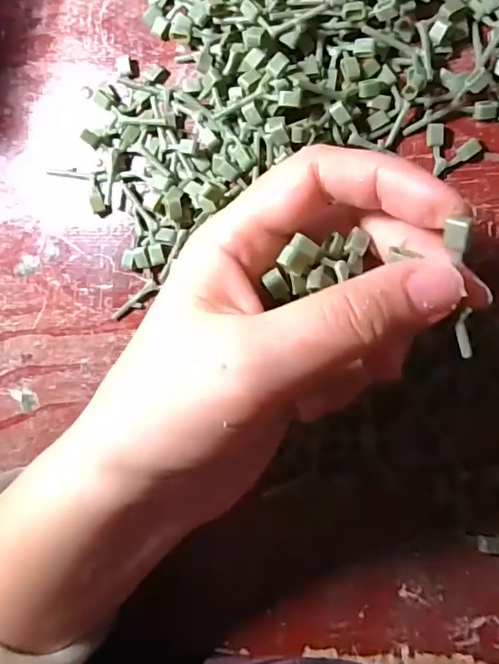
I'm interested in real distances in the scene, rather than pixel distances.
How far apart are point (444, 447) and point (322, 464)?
1.92 inches

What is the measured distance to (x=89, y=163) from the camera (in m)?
0.229

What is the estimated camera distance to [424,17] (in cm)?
19.6

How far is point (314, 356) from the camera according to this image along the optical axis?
0.433 ft

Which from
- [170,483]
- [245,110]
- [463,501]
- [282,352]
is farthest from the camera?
[463,501]

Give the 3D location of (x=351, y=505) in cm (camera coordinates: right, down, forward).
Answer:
(4.1, 6.7, 22.8)

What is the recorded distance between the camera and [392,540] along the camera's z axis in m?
0.229

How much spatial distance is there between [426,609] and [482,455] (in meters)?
0.067

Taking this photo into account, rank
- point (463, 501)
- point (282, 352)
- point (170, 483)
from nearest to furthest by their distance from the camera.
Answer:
1. point (282, 352)
2. point (170, 483)
3. point (463, 501)

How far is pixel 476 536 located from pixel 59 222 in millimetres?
221

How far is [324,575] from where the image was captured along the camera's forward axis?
237 millimetres

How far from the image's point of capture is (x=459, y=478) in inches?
8.61

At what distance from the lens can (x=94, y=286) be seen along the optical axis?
0.237 m

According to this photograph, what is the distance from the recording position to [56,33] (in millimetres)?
225

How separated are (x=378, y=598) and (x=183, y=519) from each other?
0.107 m

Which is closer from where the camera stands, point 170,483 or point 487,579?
point 170,483

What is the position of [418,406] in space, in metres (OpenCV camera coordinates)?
(0.067, 0.027, 0.215)

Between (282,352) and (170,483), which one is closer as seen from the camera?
(282,352)

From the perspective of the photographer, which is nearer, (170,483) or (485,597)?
(170,483)

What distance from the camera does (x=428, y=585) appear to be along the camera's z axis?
231 millimetres

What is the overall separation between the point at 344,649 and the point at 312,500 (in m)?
0.061

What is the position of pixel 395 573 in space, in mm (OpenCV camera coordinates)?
(59, 94, 233)

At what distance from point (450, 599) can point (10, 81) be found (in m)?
0.299
